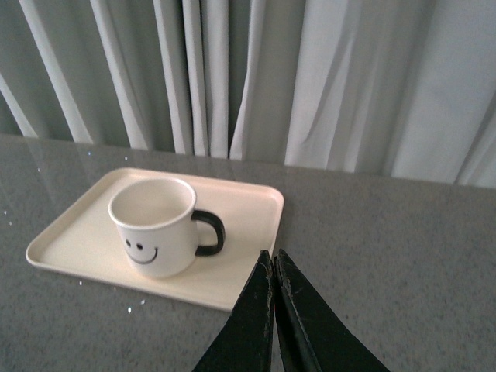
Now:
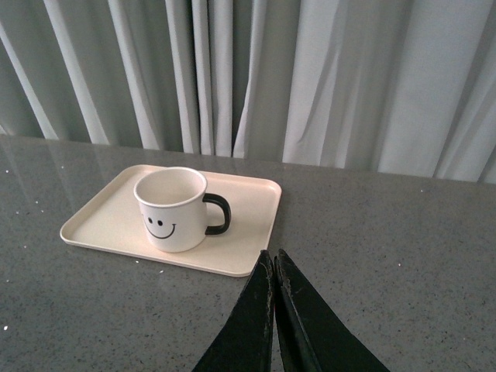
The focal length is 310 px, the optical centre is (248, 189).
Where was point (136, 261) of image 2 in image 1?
[114, 288]
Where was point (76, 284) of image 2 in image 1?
[39, 319]
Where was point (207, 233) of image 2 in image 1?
[197, 254]
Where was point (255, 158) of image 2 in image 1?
[254, 160]
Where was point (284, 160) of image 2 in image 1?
[287, 163]
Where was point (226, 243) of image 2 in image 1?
[220, 266]
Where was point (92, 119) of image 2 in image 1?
[73, 116]
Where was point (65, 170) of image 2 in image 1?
[42, 174]
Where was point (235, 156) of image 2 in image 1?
[232, 157]
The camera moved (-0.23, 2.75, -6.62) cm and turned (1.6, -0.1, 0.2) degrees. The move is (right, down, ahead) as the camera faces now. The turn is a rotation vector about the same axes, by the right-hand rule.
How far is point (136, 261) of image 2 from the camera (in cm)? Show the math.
Match in image 1: (114, 288)
Lens distortion: small
With the camera's turn undone = (114, 288) rotated by (-1.6, 0.1, -0.2) degrees = (114, 298)
Shift in y = 298 − 261 = 37 px
Pixels from centre = 298 − 189 = 109 px
Depth = (focal length × move down − pixels from centre × move ahead) / shift = (310 × 2.75 − 109 × (-6.62)) / 37 = (852.5 − (-721.58)) / 37 = 1574.08 / 37 = 42.5 cm
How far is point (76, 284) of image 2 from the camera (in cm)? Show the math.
Match in image 1: (39, 319)
Lens distortion: small
With the camera's turn undone = (39, 319) rotated by (-1.6, 0.1, -0.2) degrees = (38, 330)
Shift in y = 330 − 284 = 46 px
Pixels from centre = 330 − 189 = 141 px
Depth = (focal length × move down − pixels from centre × move ahead) / shift = (310 × 2.75 − 141 × (-6.62)) / 46 = (852.5 − (-933.42)) / 46 = 1785.92 / 46 = 38.8 cm
